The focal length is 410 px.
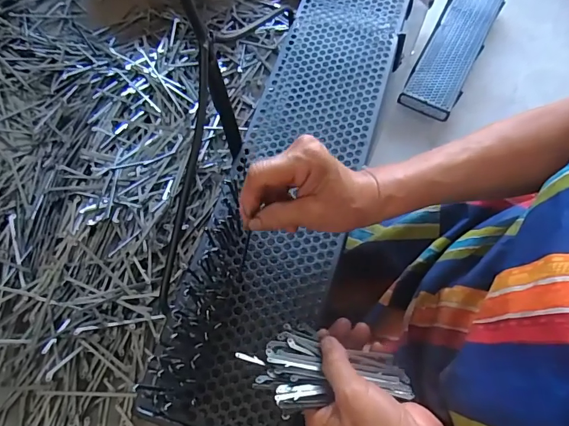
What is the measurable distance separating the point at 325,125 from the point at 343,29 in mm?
156

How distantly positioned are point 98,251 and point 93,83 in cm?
27.4

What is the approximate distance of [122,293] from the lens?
445 millimetres

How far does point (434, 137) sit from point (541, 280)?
3.461 feet

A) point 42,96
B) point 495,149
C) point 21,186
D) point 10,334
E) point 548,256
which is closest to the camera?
point 548,256

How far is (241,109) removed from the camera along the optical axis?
1.979ft

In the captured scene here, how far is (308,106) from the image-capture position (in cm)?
50.6

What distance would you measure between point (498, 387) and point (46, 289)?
447 millimetres

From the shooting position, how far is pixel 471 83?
126.4 cm

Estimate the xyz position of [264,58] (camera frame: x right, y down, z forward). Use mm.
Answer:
(-31, -235, 638)

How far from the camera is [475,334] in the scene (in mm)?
294

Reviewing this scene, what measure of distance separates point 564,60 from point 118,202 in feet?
4.766

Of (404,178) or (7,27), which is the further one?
(7,27)

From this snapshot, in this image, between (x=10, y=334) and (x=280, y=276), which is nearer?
(x=280, y=276)

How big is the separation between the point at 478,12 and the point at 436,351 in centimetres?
133.7

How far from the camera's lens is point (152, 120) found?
568mm

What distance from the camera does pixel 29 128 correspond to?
57.2 centimetres

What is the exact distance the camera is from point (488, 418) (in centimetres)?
24.2

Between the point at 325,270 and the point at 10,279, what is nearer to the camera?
the point at 325,270

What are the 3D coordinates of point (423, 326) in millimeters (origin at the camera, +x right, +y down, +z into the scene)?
(126, 104, 377)

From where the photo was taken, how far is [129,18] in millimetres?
676

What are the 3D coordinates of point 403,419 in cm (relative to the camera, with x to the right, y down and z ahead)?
(8.2, 14.3, 28.4)

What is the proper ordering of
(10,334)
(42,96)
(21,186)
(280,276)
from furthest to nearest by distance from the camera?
(42,96) → (21,186) → (10,334) → (280,276)
